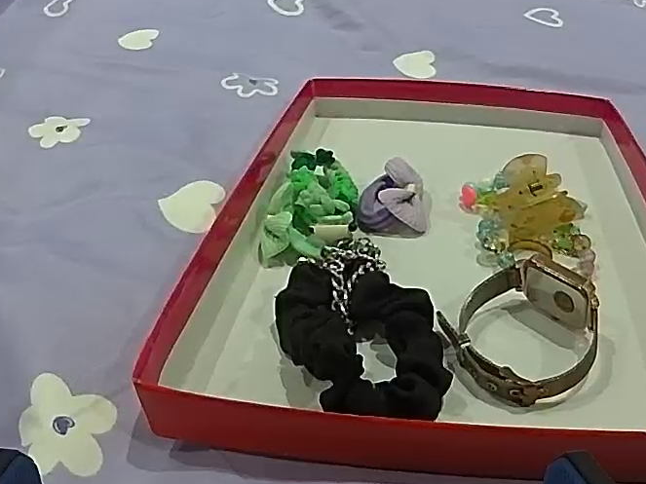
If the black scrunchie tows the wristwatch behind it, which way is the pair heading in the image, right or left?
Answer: left
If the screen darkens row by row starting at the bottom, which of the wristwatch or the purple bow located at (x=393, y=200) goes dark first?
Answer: the wristwatch
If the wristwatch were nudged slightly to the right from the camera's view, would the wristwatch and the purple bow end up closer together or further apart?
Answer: further apart
